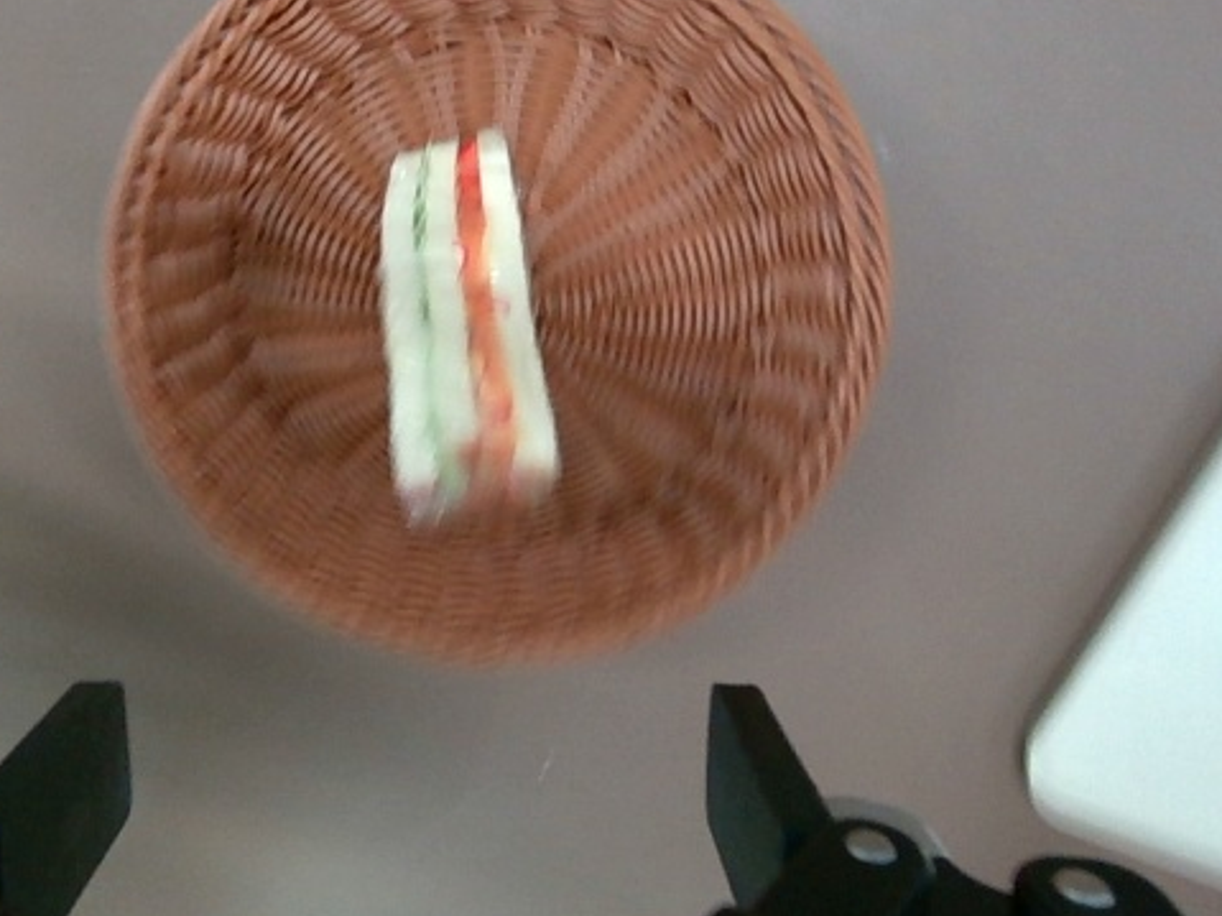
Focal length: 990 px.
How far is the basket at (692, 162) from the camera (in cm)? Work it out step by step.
Physical span ≈ 29.0 cm
Edge pixels: (108, 276), (886, 276)
Span in pixels = 886 − 108 = 778 px
Distance = focal length × physical span ÷ span in pixels = 990 × 29.0 ÷ 778 = 36.9 cm
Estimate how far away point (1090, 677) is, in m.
0.47
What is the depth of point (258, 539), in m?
0.41
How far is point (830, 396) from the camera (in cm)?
37.9
